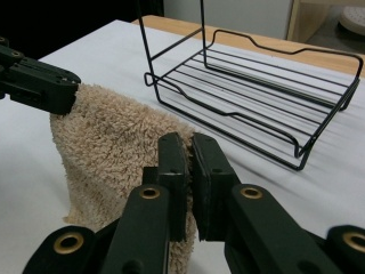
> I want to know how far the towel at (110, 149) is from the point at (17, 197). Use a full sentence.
A straight line from the towel at (110, 149) to the point at (17, 197) would be 20.0cm long.
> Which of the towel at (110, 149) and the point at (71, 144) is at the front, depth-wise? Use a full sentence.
The towel at (110, 149) and the point at (71, 144) differ in depth, and the closer of them is the towel at (110, 149).
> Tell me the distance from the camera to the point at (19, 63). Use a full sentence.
The picture puts the point at (19, 63) at a depth of 15.0cm.
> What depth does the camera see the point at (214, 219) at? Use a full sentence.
From where the picture was taken, the point at (214, 219) is about 7.8cm away.
